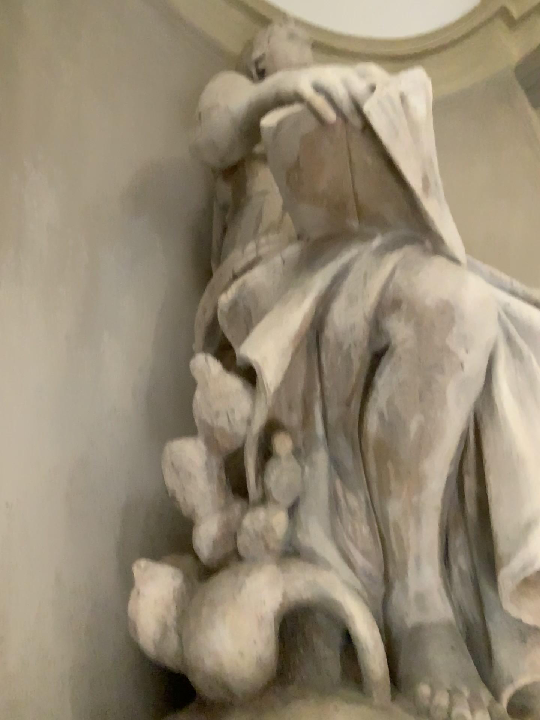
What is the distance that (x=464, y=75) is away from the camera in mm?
4090

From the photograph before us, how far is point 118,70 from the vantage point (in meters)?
2.68

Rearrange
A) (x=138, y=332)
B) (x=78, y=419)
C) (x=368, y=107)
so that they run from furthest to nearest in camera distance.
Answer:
(x=138, y=332), (x=78, y=419), (x=368, y=107)

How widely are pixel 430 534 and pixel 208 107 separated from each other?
1.52m

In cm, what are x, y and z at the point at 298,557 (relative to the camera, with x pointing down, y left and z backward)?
(48, -7, -146)

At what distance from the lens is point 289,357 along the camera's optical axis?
4.71ft

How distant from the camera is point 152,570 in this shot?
60.3 inches

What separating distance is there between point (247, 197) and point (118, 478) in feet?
3.63

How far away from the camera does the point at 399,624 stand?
1532 mm

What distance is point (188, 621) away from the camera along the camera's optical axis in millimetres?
1375

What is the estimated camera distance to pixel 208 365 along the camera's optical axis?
1.53m

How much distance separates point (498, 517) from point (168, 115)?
252cm

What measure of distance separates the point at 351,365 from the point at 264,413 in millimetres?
238

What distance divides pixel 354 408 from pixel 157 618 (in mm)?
703

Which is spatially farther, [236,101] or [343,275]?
[236,101]

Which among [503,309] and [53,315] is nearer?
[503,309]

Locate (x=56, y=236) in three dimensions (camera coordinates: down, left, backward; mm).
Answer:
(-403, 710, -1998)

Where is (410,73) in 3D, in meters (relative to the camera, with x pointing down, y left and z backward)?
(-0.68, -0.33, -1.45)

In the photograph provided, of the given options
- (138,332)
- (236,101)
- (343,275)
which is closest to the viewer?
(343,275)

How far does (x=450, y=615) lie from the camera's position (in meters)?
1.52

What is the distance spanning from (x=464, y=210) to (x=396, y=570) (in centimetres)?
266

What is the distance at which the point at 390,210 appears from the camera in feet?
5.03

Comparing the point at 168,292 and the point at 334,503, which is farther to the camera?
the point at 168,292
